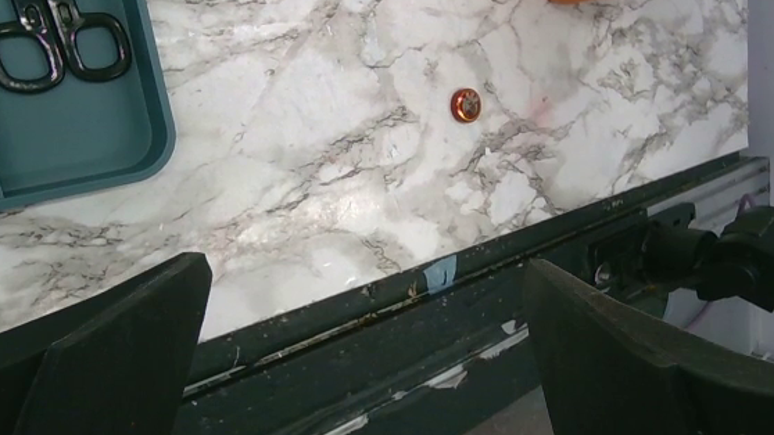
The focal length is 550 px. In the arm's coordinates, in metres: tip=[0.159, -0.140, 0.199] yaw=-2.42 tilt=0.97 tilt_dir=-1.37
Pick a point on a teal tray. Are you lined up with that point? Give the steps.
Teal tray: at (11, 150)
Spot straight below the gripper: (175, 217)
Gap right in the image: about -0.075 m
Gap up in the image: about 0.037 m
Image right, in the arm's axes = (cos(yaw), sin(yaw)) = (cos(-2.42), sin(-2.42)) = (-0.751, -0.661)
Image up, in the arm's axes = (-sin(yaw), cos(yaw)) = (0.661, -0.751)
Move = gap right * image right + gap up * image up = -0.075 * (-0.751, -0.661) + 0.037 * (0.661, -0.751) = (0.081, 0.022) m
Goal = tip + move = (0.159, -0.140) + (0.081, 0.022) = (0.240, -0.118) m
Length of the move = sqrt(0.081^2 + 0.022^2) = 0.084 m
Lined up (within 0.02 m)? 0.084 >= 0.02, so no
